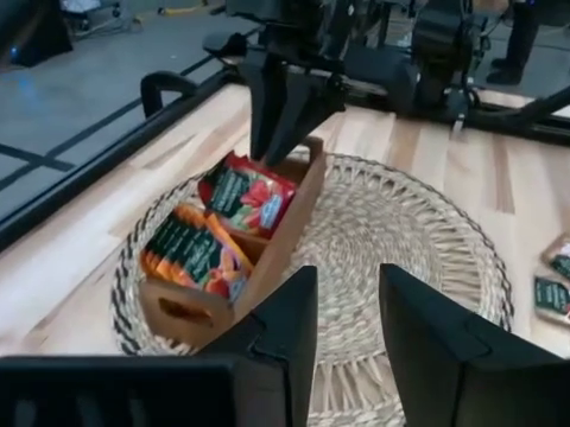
What's the distance to the point at column 230, row 140 from the camera position? A rough figure will do. Reply in plain English.
Answer: 560 millimetres from the camera.
From the camera's point of view, is the point at column 74, row 31 more than 2400 millimetres away? Answer yes or no.
Answer: Yes
From where this photo was taken, how far away is the point at column 150, row 31? A rough figure will do. Reply in plain English.
Answer: It's 3452 millimetres away.
Give me the depth of the point at column 121, row 197. A rough figure will do. Reply in plain English.
Answer: The depth is 455 millimetres.
